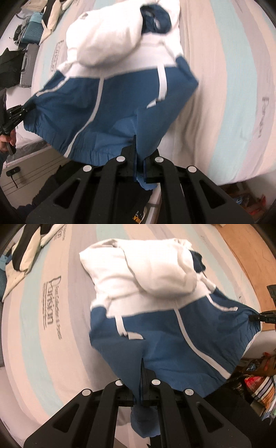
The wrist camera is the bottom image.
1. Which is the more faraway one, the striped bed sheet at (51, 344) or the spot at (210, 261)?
The spot at (210, 261) is the more distant one.
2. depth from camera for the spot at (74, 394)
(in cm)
I'd estimate 24.3 centimetres.
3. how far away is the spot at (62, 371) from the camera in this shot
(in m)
About 0.243 metres from the camera.
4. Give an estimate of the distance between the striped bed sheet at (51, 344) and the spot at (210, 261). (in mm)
roughly 773 millimetres
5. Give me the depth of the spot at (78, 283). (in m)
Close to 0.250 metres.
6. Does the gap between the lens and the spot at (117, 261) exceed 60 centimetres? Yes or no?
No
